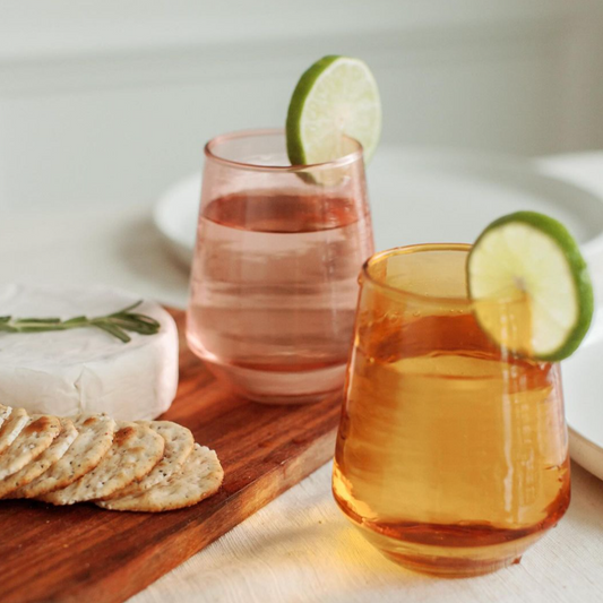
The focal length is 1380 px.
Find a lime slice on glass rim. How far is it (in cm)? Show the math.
Location: (533, 283)
Edges: (504, 216), (561, 359)
Size in the image = √((561 - 504)² + (359 - 216)²) = 154 px
True size ≈ 5.3 cm
Depth = focal length × true size / size in the image = 1380 × 5.3 / 154 = 47.5 cm
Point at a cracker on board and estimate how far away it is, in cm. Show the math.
Location: (177, 487)
Edges: (104, 508), (221, 466)
Size in the image = √((221 - 104)² + (508 - 466)²) = 124 px
True size ≈ 5.0 cm
Depth = focal length × true size / size in the image = 1380 × 5.0 / 124 = 55.6 cm
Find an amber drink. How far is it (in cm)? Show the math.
Location: (447, 423)
Edges: (406, 249), (479, 573)
Size in the image = √((479 - 406)² + (573 - 249)²) = 332 px
True size ≈ 11.9 cm
Depth = focal length × true size / size in the image = 1380 × 11.9 / 332 = 49.5 cm
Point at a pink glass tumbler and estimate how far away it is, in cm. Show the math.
Location: (277, 266)
Edges: (273, 402), (280, 130)
Size in the image = √((280 - 273)² + (402 - 130)²) = 272 px
True size ≈ 12.4 cm
Depth = focal length × true size / size in the image = 1380 × 12.4 / 272 = 62.9 cm
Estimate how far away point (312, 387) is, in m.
0.649
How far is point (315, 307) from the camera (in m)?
0.631
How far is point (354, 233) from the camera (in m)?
0.639
